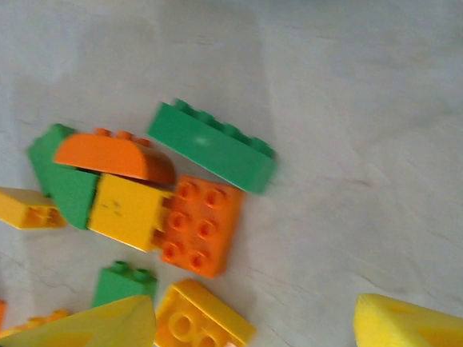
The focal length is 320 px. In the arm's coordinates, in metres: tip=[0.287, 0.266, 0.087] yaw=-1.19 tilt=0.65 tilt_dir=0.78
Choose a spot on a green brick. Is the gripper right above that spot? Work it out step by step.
Green brick: pixel (241, 159)
Spot straight below the gripper: (293, 278)
Gap right in the image ≈ -0.016 m
Gap up in the image ≈ 0.057 m
Image right, in the arm's axes = (cos(yaw), sin(yaw)) = (cos(-1.19), sin(-1.19)) = (0.372, -0.928)
Image up, in the arm's axes = (-sin(yaw), cos(yaw)) = (0.928, 0.372)
Move = gap right × image right + gap up × image up = -0.016 × (0.372, -0.928) + 0.057 × (0.928, 0.372) = (0.047, 0.036) m
Target = tip + move = (0.287, 0.266) + (0.047, 0.036) = (0.334, 0.302) m
Distance to move = √(0.047² + 0.036²) = 0.059 m
Lined up (within 0.02 m)? 0.059 ≥ 0.02, so no
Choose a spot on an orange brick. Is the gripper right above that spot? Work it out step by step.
Orange brick: pixel (202, 219)
Spot straight below the gripper: (293, 278)
Gap right in the image ≈ -0.042 m
Gap up in the image ≈ 0.031 m
Image right, in the arm's axes = (cos(yaw), sin(yaw)) = (cos(-1.19), sin(-1.19)) = (0.372, -0.928)
Image up, in the arm's axes = (-sin(yaw), cos(yaw)) = (0.928, 0.372)
Move = gap right × image right + gap up × image up = -0.042 × (0.372, -0.928) + 0.031 × (0.928, 0.372) = (0.013, 0.051) m
Target = tip + move = (0.287, 0.266) + (0.013, 0.051) = (0.300, 0.317) m
Distance to move = √(0.013² + 0.051²) = 0.053 m
Lined up (within 0.02 m)? 0.053 ≥ 0.02, so no
